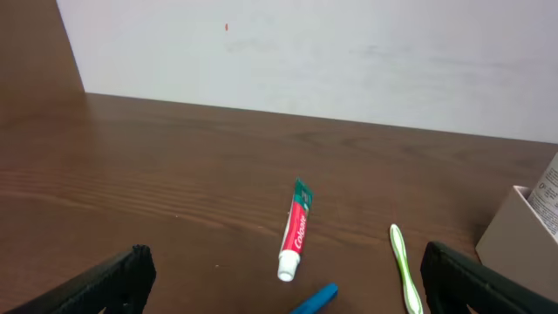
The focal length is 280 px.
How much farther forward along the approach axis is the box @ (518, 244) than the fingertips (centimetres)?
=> 12.1 centimeters
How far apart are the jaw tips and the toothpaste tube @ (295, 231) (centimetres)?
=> 21.5 centimeters
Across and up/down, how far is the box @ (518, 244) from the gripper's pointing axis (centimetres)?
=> Right by 21.2 centimeters, down by 10.8 centimeters
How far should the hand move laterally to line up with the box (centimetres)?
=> Right by 21.2 centimeters
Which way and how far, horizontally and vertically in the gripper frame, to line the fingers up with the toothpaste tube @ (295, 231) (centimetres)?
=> Right by 1.5 centimeters, down by 13.3 centimeters
